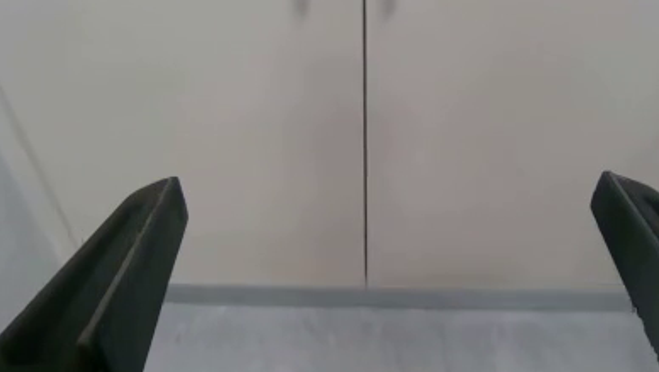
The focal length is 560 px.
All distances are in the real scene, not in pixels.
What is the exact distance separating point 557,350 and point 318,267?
16.72 inches

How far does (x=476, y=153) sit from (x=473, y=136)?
2.7 cm

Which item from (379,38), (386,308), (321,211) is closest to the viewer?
(379,38)

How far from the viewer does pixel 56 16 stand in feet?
1.960

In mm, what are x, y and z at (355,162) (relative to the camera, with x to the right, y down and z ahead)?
(34, -30, 700)

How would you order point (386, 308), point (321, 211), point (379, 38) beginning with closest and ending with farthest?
1. point (379, 38)
2. point (321, 211)
3. point (386, 308)

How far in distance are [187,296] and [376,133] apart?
0.524m

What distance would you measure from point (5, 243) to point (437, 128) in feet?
1.873

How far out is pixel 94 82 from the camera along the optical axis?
647 mm

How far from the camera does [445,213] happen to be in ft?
2.452

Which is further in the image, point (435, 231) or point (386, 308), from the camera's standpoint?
point (386, 308)

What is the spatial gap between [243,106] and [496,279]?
458 mm

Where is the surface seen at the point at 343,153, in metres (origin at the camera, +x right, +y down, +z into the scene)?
(0.019, -0.040, 0.693)

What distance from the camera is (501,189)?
713 millimetres

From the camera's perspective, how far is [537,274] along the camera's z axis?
816mm

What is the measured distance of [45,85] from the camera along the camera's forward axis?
654mm

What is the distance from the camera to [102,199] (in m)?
0.765

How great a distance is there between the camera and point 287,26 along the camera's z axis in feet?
1.929

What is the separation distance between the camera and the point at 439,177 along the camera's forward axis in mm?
708

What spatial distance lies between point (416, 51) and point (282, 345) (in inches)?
22.49

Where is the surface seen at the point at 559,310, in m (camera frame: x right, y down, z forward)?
(0.404, 0.217, 0.950)

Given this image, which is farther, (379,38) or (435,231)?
(435,231)
